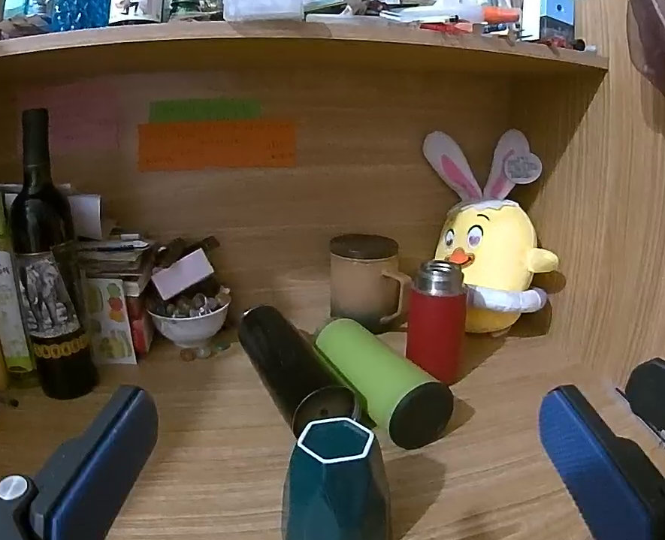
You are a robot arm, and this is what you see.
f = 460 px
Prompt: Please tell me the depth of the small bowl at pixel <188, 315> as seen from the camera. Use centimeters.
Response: 52.5

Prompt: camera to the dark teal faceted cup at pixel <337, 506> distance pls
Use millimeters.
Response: 241

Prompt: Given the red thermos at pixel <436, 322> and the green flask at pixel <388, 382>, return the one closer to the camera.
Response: green flask

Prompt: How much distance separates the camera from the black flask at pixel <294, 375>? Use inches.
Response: 15.6

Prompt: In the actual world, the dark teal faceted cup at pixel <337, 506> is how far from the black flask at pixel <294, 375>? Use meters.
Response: 0.167

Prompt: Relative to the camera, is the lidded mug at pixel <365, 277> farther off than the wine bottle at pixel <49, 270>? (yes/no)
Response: yes

